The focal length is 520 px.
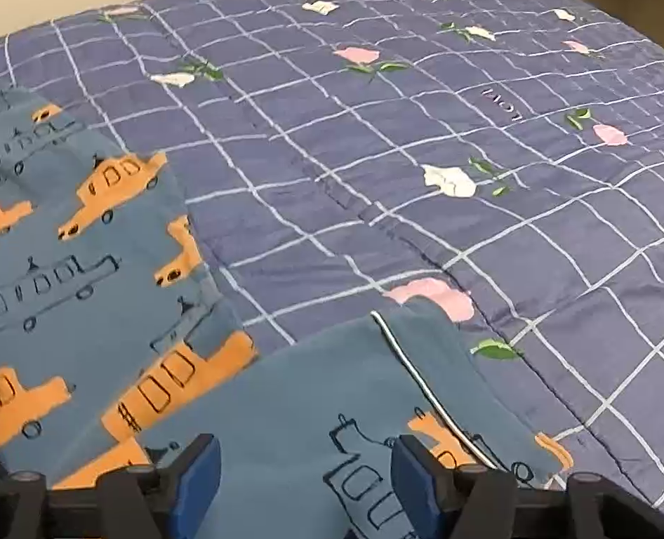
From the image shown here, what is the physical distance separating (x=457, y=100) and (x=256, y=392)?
40.1cm

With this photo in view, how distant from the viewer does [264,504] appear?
204 mm

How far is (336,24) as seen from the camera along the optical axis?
2.015 feet

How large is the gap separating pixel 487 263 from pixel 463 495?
0.862 feet

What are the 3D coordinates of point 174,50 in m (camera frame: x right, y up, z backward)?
(-0.173, 0.251, -0.533)

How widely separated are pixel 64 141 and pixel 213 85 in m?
0.164

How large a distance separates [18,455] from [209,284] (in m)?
0.140

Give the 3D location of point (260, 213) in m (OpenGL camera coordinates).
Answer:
(-0.050, 0.040, -0.364)

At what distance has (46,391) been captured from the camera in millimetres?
239

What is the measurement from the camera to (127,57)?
51.5cm

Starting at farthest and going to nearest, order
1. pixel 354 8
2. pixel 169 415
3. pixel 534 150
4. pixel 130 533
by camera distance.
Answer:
1. pixel 354 8
2. pixel 534 150
3. pixel 169 415
4. pixel 130 533

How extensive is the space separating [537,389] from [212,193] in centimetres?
25.7

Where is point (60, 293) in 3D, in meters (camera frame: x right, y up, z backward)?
(-0.164, -0.012, -0.285)

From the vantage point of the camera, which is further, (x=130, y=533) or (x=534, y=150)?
(x=534, y=150)

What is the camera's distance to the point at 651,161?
0.480 m

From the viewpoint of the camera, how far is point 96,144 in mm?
373

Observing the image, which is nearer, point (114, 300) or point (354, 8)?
point (114, 300)

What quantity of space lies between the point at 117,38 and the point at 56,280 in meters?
0.387

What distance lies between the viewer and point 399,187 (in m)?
0.401

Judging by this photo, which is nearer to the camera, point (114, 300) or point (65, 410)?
point (65, 410)

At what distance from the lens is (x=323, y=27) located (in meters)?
0.606

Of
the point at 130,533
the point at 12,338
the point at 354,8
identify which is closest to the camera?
the point at 130,533

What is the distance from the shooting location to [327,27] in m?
0.607
